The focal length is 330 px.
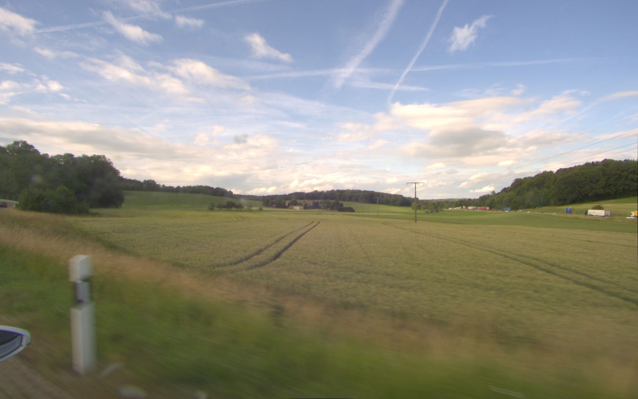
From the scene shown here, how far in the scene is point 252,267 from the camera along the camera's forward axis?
71.5 ft

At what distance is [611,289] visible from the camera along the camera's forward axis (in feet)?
60.4

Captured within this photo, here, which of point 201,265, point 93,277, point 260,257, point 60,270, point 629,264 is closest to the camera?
point 93,277

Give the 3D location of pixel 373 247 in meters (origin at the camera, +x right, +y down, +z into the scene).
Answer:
(5.31, 3.94, 32.03)

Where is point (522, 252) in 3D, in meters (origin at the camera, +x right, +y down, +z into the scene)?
(19.63, 4.33, 31.51)

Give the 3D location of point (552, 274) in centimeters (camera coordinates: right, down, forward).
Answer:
(1535, 438, 2150)

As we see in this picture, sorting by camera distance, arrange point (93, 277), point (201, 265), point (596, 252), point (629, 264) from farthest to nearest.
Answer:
point (596, 252) > point (629, 264) > point (201, 265) > point (93, 277)

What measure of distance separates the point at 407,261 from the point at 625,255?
2311 cm

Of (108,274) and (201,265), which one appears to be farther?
(201,265)

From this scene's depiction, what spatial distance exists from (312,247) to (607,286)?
20.5 m

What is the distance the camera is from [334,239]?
37.2 metres

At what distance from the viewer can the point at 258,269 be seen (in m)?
20.4

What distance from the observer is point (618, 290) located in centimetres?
1809

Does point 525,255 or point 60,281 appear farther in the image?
point 525,255

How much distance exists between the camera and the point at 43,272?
26.7ft

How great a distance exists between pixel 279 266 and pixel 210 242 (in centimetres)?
1254

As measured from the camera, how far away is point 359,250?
2871cm

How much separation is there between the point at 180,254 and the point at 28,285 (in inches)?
761

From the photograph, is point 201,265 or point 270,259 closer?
point 201,265

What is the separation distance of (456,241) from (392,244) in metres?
11.1

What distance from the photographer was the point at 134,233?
3529 centimetres

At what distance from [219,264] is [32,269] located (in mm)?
14082

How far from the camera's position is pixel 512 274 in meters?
21.1
